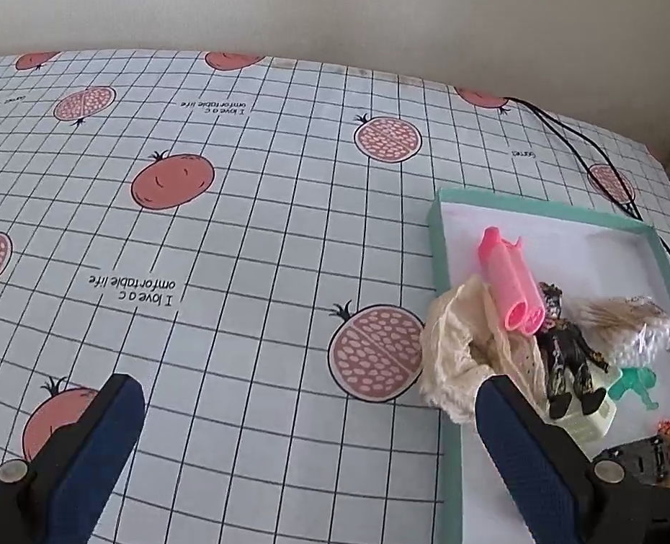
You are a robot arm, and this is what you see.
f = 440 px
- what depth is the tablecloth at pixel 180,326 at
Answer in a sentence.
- The estimated depth of the tablecloth at pixel 180,326 from the camera is 27.5 centimeters.
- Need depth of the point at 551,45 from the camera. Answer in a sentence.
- From the viewpoint of this photo, the point at 551,45 is 46.0 centimeters away.
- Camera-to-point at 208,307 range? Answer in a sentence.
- Measured from the camera, the point at 208,307 is 28.6 centimeters away.
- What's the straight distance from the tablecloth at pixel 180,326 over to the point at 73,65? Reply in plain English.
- Straight-line distance, the tablecloth at pixel 180,326 to the point at 73,65: 40.9 centimeters.
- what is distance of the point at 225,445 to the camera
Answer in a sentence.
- The distance between the camera and the point at 225,445 comes out to 23.6 centimeters.
